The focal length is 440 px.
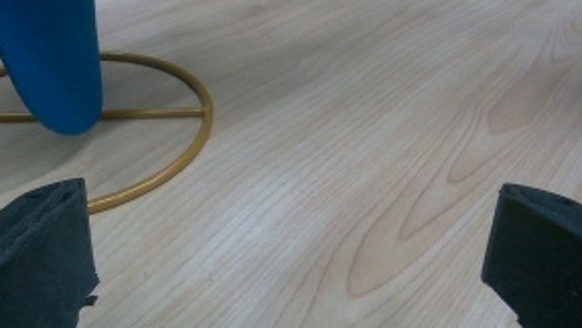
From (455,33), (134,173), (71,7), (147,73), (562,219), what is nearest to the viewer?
(562,219)

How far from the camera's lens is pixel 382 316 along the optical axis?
0.15 meters

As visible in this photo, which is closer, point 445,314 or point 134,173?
point 445,314

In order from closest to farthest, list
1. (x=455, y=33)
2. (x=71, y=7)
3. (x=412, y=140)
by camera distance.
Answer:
(x=71, y=7) < (x=412, y=140) < (x=455, y=33)

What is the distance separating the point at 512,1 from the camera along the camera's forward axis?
45.5 centimetres

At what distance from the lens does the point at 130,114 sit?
23.6cm

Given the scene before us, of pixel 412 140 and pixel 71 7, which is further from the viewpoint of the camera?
pixel 412 140

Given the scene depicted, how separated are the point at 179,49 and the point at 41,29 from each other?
0.14m

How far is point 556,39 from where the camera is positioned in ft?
1.25

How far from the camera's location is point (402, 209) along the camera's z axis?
198 mm

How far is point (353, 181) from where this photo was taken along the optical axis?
0.21m

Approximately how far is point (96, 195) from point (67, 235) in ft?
0.38

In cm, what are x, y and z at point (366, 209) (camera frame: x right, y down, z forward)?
(3.2, 2.0, 19.6)

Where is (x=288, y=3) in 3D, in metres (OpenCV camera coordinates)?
(-0.003, -0.146, 0.406)

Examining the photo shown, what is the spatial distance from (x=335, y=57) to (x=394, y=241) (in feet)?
0.57

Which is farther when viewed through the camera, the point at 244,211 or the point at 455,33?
the point at 455,33

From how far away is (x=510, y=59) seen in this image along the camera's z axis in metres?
0.34

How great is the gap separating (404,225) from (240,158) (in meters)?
0.08

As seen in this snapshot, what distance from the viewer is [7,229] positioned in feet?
0.22

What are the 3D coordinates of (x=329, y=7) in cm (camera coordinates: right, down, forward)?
(3.3, -14.0, 40.4)

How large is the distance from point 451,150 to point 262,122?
100mm

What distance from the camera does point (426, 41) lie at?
0.36 m

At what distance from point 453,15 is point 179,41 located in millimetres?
245
